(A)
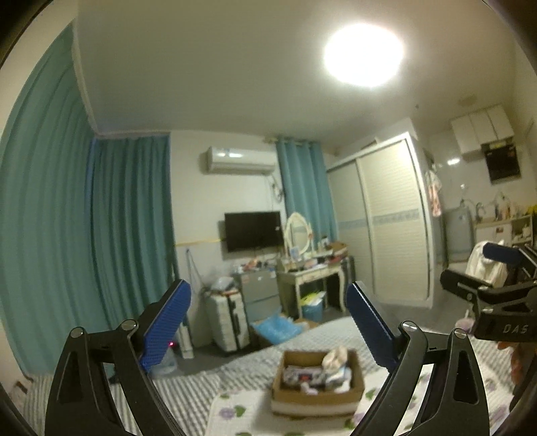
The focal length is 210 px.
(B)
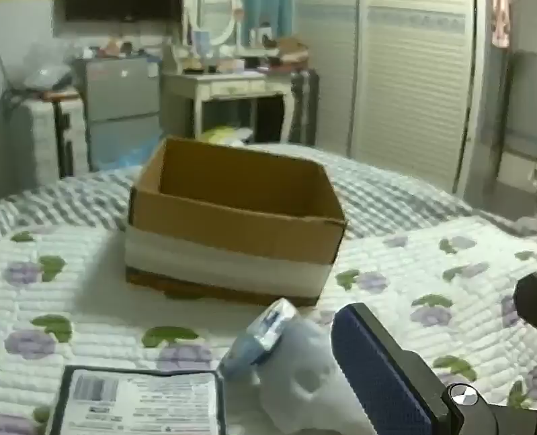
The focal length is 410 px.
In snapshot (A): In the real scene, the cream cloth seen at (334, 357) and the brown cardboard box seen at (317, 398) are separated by 152mm, point to point.
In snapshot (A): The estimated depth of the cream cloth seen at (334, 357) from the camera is 448mm.
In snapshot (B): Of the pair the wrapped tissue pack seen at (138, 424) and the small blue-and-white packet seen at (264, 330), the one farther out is the small blue-and-white packet.
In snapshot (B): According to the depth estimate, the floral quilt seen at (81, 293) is 379mm from the camera.
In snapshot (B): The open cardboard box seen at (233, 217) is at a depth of 375mm.
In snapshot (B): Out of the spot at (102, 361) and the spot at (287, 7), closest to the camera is the spot at (102, 361).
